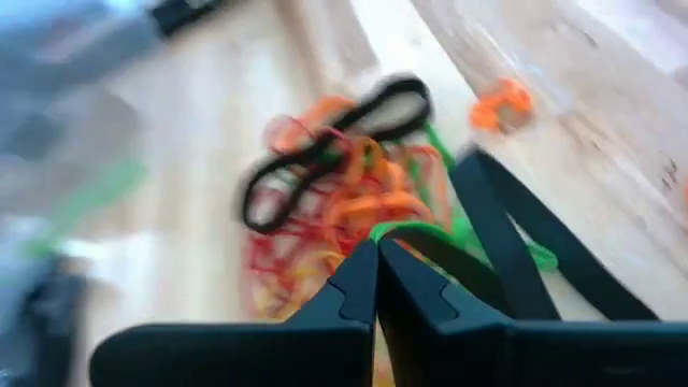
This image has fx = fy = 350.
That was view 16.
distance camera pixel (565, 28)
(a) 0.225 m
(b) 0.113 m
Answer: (a) 0.225 m
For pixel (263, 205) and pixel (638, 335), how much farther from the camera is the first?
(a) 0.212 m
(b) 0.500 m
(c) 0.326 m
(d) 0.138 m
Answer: (a) 0.212 m
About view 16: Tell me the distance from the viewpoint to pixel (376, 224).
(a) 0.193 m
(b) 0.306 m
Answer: (a) 0.193 m
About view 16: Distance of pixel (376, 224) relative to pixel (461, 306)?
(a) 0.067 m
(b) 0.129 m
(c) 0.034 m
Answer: (b) 0.129 m
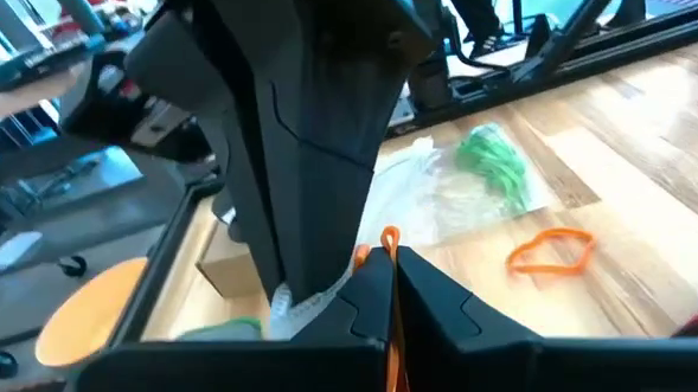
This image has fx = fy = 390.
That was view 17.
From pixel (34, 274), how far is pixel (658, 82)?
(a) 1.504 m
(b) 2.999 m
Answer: (b) 2.999 m
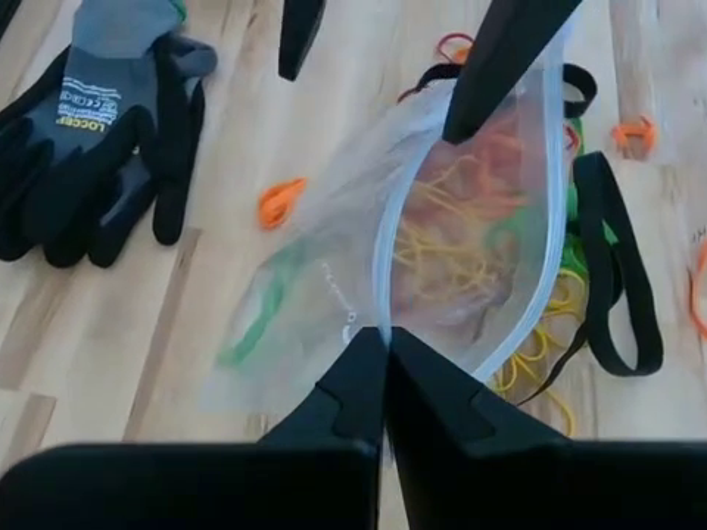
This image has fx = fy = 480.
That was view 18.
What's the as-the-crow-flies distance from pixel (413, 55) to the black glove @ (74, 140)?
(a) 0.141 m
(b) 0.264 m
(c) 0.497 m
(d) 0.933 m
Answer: (b) 0.264 m
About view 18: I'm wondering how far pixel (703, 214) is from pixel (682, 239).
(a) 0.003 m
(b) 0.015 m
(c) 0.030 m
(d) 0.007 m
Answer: (c) 0.030 m
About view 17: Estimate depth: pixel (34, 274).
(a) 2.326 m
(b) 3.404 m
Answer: (a) 2.326 m
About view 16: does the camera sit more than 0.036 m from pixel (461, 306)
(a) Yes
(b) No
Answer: (a) Yes
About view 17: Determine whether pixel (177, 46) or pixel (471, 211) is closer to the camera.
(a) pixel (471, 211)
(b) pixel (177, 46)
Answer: (b) pixel (177, 46)
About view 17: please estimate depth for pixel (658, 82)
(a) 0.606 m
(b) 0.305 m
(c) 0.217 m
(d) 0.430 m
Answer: (d) 0.430 m
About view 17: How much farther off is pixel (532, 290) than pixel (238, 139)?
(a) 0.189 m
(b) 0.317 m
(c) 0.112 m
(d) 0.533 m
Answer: (a) 0.189 m
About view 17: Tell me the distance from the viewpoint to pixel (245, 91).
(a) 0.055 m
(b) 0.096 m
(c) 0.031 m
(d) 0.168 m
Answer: (b) 0.096 m
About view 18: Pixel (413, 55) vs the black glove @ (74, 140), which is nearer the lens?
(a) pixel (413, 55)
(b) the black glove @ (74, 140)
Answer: (b) the black glove @ (74, 140)
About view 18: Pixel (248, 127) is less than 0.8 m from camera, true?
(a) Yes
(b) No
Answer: (a) Yes
